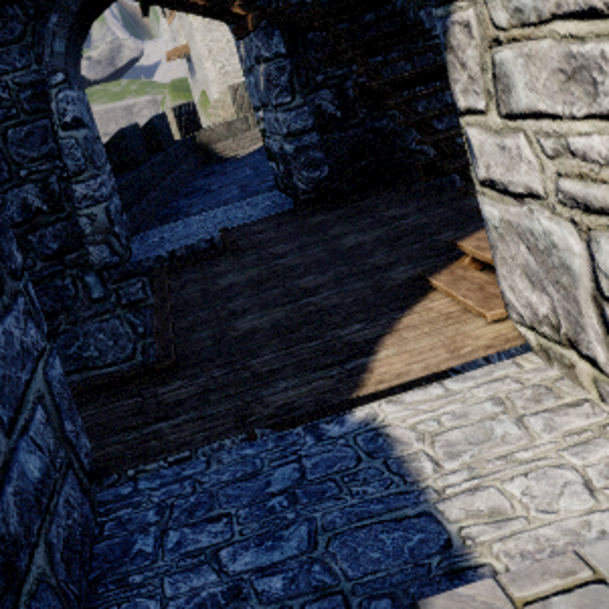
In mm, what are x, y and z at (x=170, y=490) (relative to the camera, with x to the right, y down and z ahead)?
(-821, 1073, 3946)

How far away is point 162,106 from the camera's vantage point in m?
67.2

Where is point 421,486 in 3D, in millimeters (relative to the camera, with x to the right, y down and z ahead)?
(528, 859, 3526)

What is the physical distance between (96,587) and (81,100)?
8.15 meters

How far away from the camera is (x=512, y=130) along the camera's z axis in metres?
3.55

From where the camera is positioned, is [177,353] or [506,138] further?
[177,353]

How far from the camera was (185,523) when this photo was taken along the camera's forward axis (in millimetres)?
3642

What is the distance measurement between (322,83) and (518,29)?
22.2 ft

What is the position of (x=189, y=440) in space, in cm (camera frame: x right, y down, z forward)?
(-80, 87, 440)

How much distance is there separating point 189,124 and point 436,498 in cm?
1720

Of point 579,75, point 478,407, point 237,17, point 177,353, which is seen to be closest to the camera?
point 579,75

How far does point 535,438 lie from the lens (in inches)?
145

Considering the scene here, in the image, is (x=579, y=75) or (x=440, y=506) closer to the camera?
(x=579, y=75)

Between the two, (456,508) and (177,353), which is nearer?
(456,508)

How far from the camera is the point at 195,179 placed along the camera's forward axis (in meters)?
17.0

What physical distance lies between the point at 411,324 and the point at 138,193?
8.32m

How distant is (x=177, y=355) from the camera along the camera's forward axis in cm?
578

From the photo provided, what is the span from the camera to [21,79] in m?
8.46

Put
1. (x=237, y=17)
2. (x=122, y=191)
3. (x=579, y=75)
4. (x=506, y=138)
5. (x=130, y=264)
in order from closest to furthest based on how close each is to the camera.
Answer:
(x=579, y=75)
(x=506, y=138)
(x=237, y=17)
(x=130, y=264)
(x=122, y=191)

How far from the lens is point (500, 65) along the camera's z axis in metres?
3.40

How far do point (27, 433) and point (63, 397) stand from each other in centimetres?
81

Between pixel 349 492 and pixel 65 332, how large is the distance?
23.9 ft

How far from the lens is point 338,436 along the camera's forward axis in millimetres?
4096
